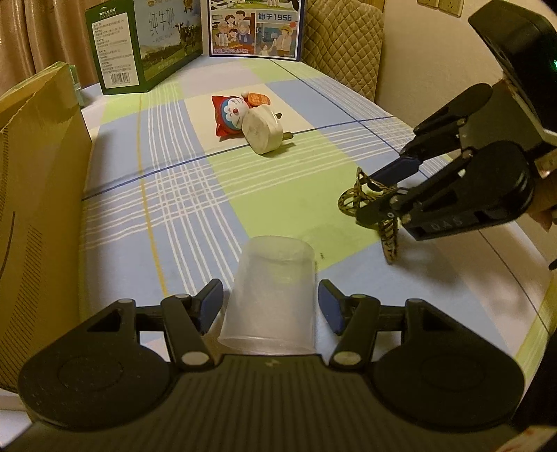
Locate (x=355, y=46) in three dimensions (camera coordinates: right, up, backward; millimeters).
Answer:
(262, 553, -655)

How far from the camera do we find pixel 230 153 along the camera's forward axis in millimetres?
279

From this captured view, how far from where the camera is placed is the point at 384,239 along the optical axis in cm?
19.7

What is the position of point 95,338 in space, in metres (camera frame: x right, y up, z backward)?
(-0.052, -0.035, -0.058)

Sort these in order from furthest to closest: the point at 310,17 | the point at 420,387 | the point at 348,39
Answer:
the point at 348,39, the point at 310,17, the point at 420,387

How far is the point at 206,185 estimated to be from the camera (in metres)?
0.245

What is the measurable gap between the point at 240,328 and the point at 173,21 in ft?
1.876

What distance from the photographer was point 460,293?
17.3cm

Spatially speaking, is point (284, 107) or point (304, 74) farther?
point (304, 74)

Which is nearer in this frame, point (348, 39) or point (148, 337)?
point (148, 337)

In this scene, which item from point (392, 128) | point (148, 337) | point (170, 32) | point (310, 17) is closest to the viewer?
point (148, 337)

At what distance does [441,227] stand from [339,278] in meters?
0.085

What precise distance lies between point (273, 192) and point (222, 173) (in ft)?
0.187

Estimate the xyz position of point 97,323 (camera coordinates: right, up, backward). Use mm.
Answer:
(-59, -35, -68)

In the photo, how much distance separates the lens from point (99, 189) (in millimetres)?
238

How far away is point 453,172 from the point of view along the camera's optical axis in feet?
0.420

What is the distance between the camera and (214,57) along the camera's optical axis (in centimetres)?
54.2

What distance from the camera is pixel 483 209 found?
0.322ft

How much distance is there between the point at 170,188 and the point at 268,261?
0.144 metres

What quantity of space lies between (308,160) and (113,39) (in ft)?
1.371

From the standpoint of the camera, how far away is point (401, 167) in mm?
199

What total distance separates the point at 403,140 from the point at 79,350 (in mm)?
392

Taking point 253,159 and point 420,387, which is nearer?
point 420,387
